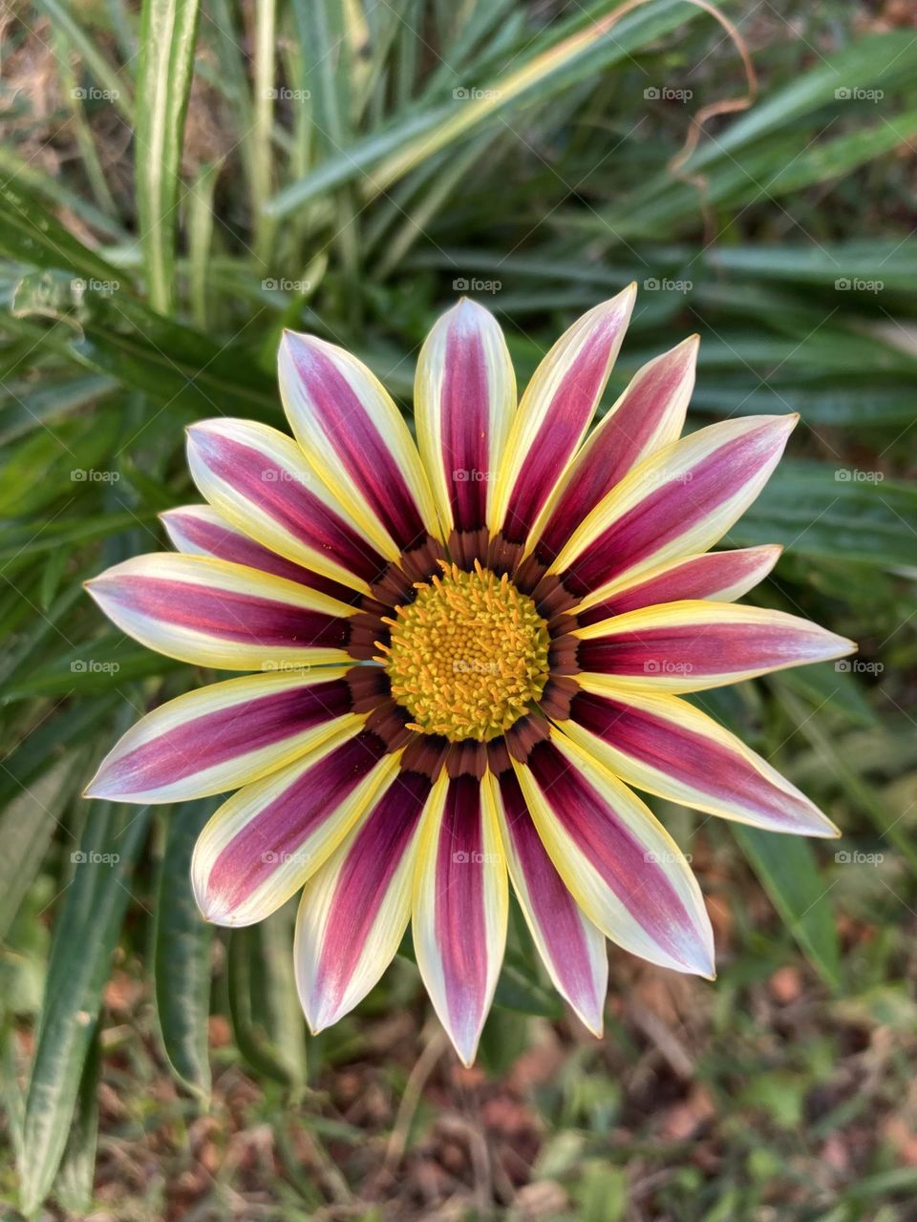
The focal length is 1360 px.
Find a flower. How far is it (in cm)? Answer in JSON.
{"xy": [459, 663], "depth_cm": 14.8}
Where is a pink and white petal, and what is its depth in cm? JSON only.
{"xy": [459, 907], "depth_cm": 14.0}
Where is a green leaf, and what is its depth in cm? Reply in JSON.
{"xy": [74, 989], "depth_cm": 17.7}
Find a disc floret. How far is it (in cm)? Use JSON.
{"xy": [467, 654], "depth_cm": 14.9}
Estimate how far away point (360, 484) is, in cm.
14.4
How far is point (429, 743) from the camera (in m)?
0.153
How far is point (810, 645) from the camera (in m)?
0.128
